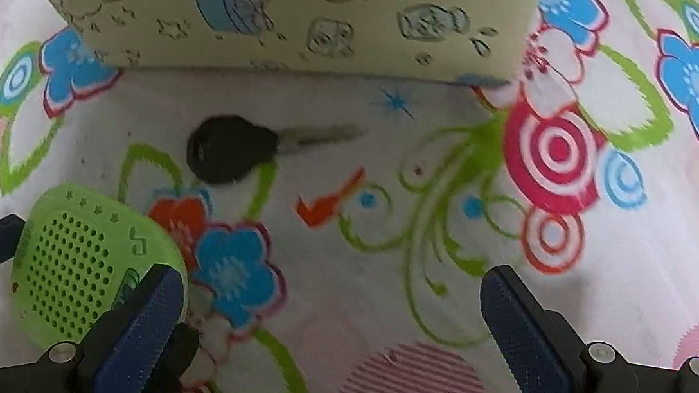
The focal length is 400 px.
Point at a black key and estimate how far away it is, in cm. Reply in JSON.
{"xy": [225, 146], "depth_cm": 16.4}
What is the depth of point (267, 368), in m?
0.13
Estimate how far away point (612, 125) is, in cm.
15.5
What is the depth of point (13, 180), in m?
0.17
